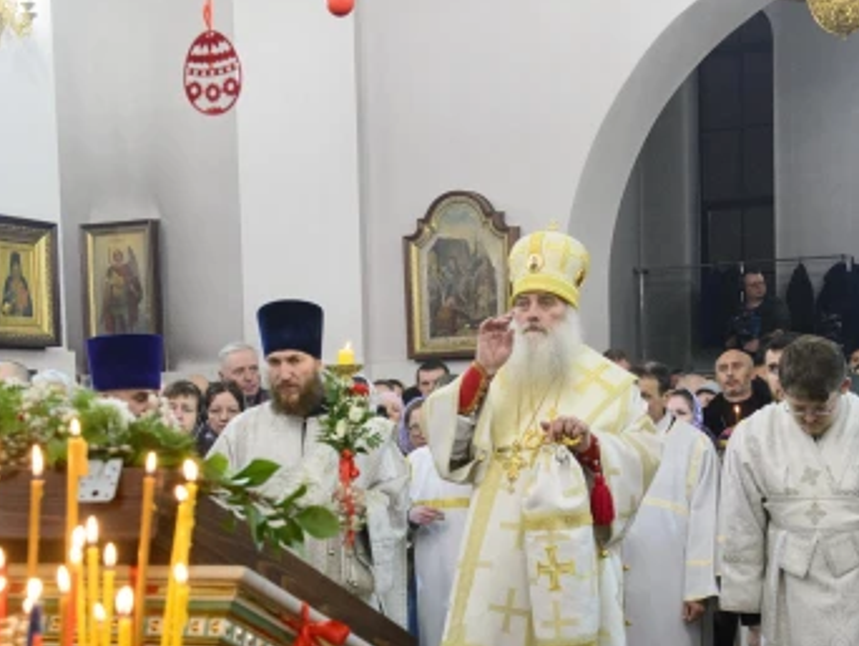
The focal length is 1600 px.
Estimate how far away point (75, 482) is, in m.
1.625
